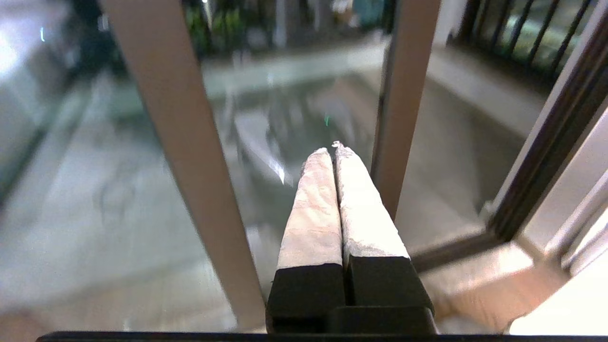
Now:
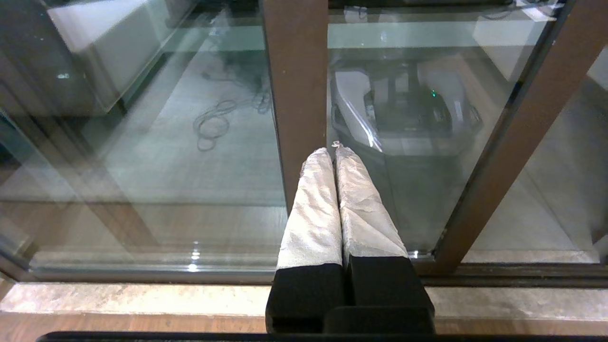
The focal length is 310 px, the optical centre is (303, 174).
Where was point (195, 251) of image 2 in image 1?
hidden
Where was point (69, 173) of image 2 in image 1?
out of view
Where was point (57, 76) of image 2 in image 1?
out of view
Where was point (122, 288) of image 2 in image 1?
out of view
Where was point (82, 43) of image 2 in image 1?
out of view
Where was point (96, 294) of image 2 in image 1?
out of view
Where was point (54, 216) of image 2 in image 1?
out of view
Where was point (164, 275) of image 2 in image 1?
out of view
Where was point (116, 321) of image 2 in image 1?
out of view
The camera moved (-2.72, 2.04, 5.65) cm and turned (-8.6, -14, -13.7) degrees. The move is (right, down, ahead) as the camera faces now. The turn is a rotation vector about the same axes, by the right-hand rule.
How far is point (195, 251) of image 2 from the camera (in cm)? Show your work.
In image 1: hidden, so can't triangulate
Depth ≈ 100.9 cm
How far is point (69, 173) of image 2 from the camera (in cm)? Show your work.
In image 1: out of view, so can't triangulate
Depth ≈ 71.3 cm
